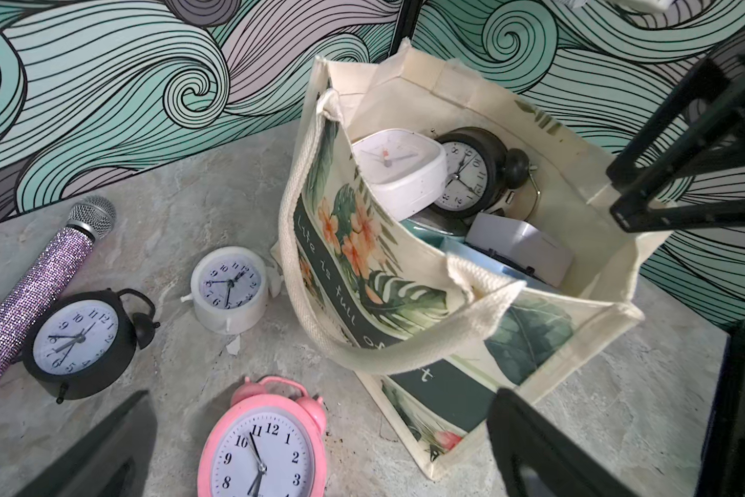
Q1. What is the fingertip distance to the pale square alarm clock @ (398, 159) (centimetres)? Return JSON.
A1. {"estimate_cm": 25.8}

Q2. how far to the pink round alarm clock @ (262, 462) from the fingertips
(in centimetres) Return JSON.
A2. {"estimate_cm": 26.3}

